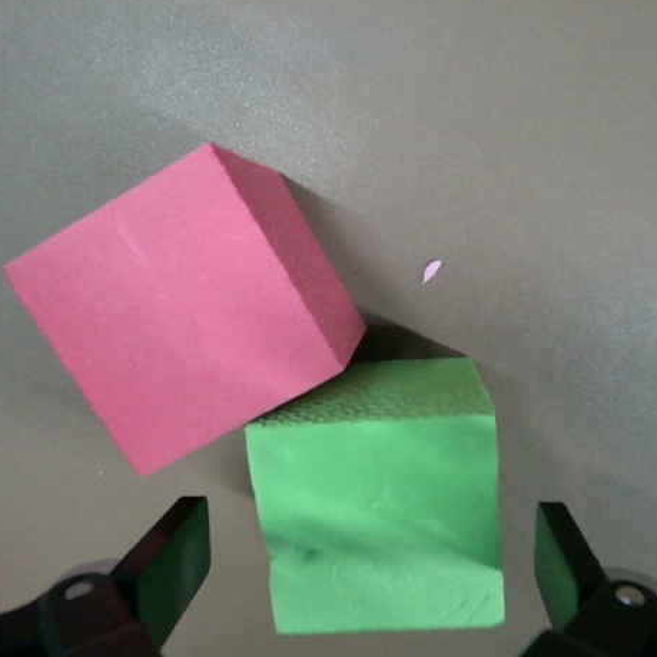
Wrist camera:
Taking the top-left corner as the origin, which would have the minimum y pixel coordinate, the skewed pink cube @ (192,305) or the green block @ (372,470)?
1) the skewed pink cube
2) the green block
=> 1
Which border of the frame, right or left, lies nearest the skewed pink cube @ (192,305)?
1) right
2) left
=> 2
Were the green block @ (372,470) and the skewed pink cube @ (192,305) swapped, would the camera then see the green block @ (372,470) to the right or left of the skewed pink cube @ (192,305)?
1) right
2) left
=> 2
